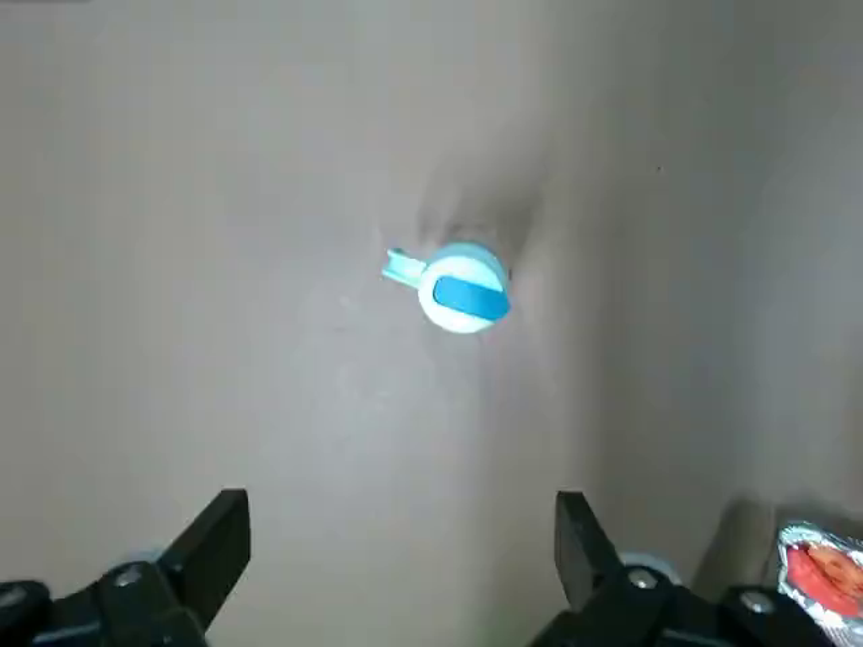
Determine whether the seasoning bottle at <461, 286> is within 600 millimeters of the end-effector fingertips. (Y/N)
Y.

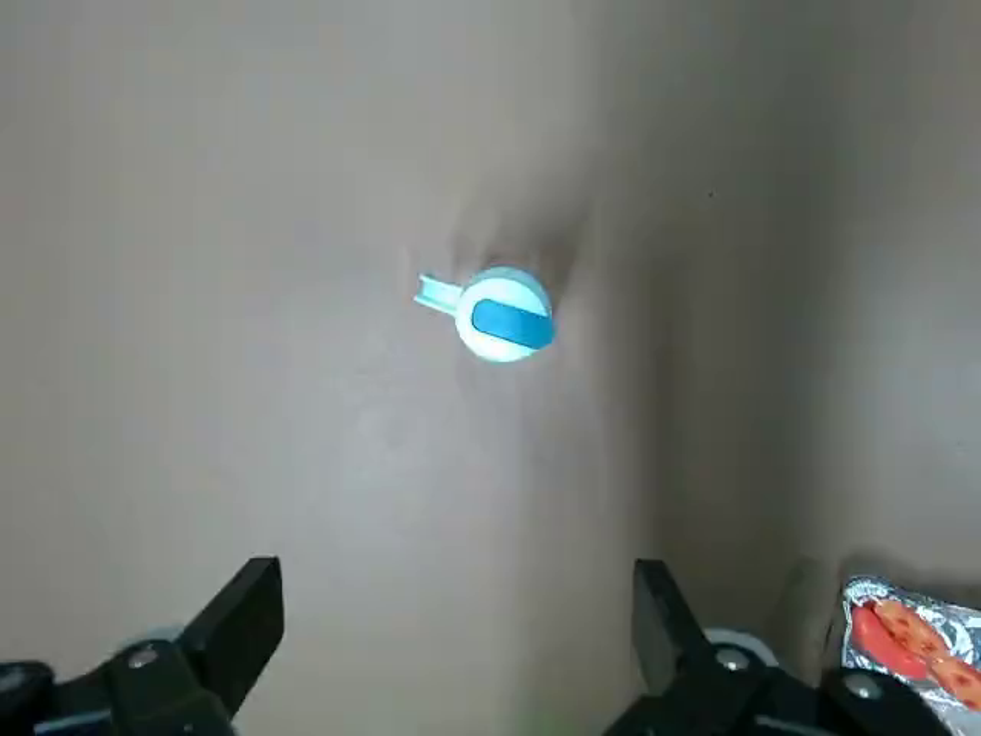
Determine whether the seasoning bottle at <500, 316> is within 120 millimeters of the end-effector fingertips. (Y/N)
N.

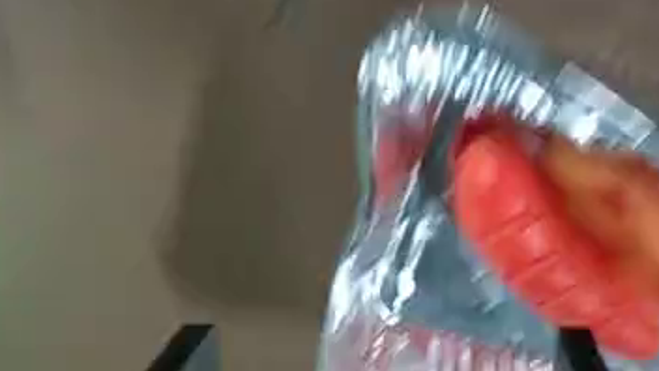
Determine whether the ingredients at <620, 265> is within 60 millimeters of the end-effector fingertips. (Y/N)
N.

